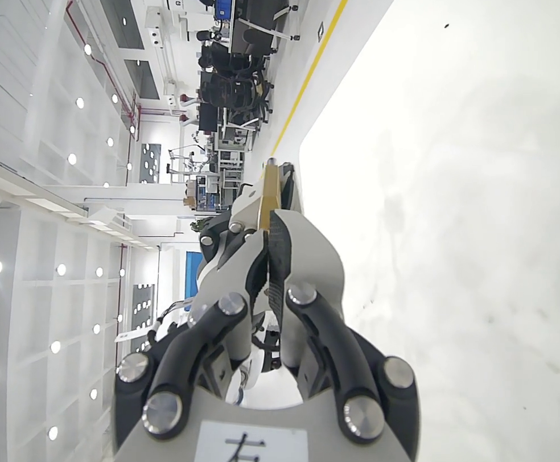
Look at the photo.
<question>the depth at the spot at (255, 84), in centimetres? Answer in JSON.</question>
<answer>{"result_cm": 390.0}</answer>
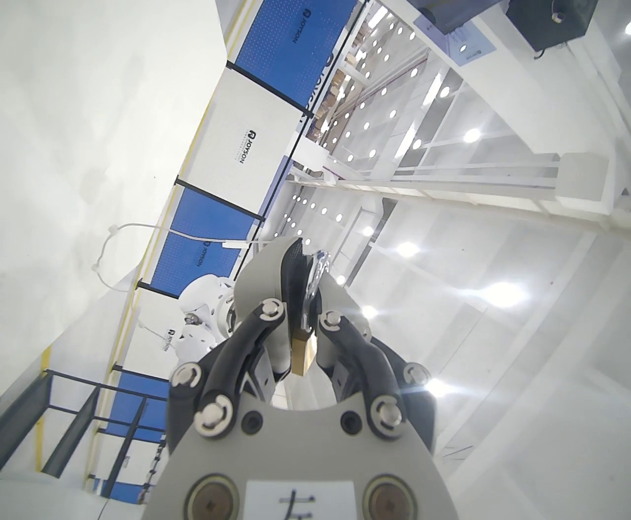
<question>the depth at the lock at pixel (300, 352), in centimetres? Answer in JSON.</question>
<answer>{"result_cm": 11.7}</answer>
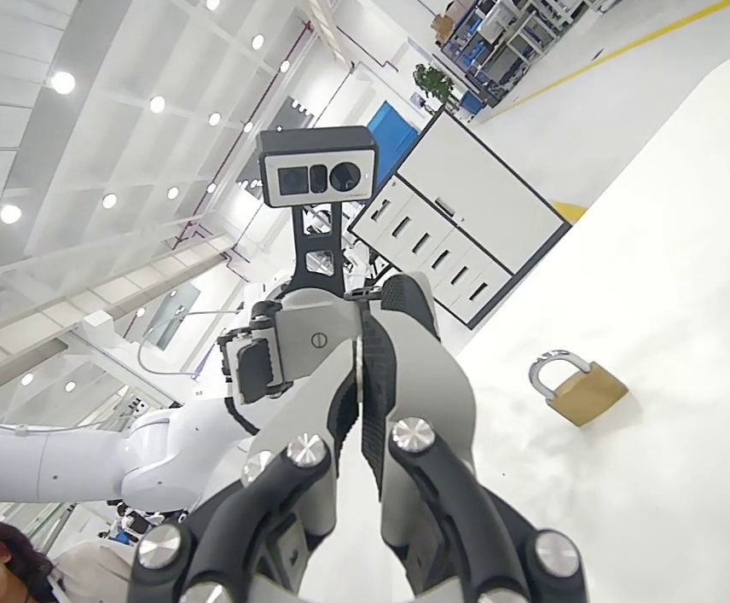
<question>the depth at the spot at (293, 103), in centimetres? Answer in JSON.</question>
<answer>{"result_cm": 607.8}</answer>
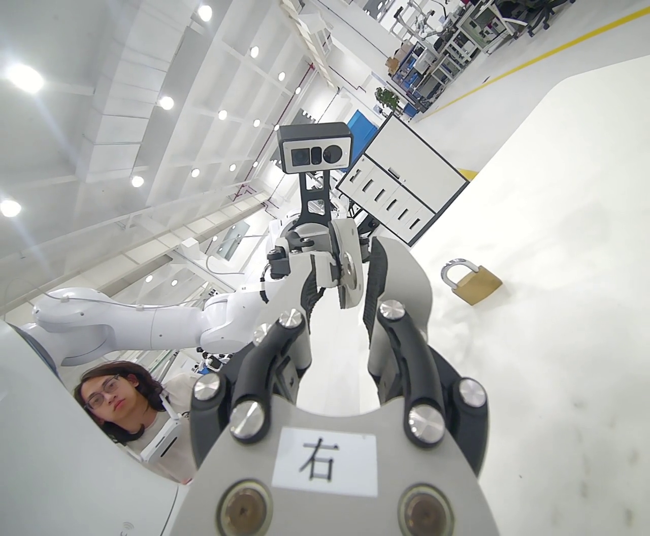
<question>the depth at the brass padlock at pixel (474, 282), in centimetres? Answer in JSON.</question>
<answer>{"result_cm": 27.6}</answer>
